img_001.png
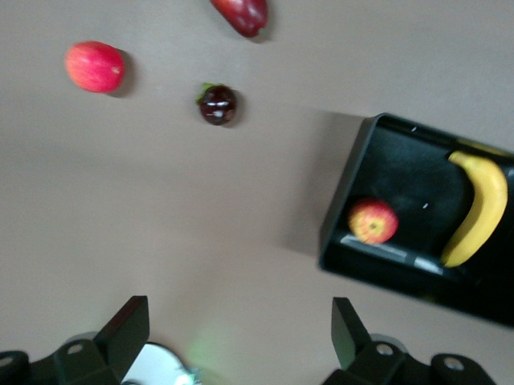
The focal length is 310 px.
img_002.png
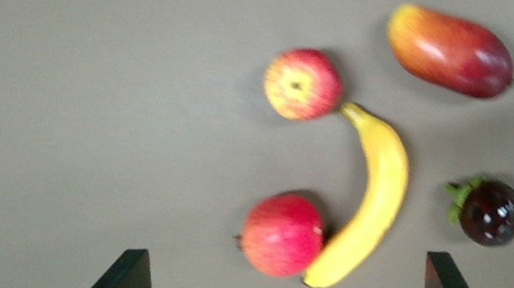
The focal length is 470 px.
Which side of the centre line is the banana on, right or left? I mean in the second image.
Right.
